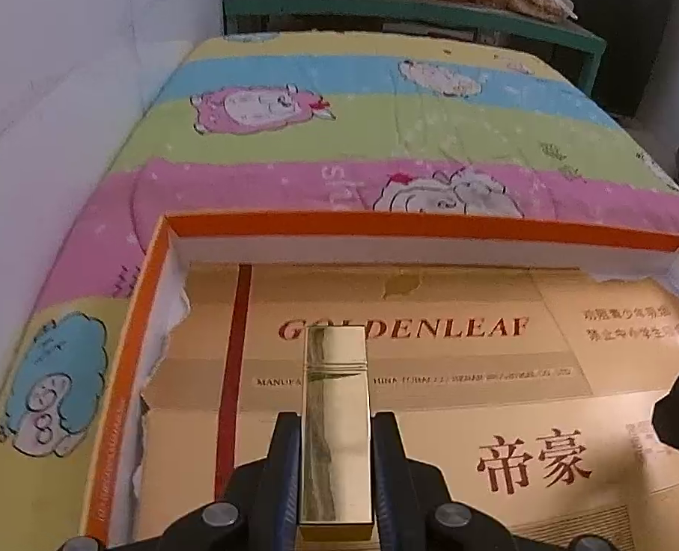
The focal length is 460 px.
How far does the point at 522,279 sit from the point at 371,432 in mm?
148

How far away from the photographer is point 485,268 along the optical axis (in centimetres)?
23.0

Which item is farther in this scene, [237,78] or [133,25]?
[237,78]

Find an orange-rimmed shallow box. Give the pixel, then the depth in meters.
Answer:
(419, 227), 0.215 meters

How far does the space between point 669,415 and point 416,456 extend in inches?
3.71

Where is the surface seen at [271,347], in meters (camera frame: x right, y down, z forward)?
(-0.028, 0.029, 0.186)

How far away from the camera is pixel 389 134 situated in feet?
1.126

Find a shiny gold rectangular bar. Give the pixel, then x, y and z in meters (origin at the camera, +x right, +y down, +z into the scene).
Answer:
(335, 429), at (-0.001, 0.039, 0.113)

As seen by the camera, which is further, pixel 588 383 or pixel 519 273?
pixel 519 273

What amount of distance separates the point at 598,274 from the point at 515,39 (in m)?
2.177

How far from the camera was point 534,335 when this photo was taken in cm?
20.0

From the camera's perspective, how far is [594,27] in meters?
1.534

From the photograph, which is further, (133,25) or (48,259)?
(133,25)

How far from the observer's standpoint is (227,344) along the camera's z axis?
0.186 m

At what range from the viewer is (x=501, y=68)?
523mm

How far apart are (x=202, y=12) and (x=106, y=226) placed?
19.95 inches

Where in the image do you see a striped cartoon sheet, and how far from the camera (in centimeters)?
[382,137], 33.8 centimeters

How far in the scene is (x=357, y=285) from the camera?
0.215 meters

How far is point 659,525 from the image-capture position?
0.131 meters

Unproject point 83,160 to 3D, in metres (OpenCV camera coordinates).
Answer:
(-0.174, -0.081, 0.272)
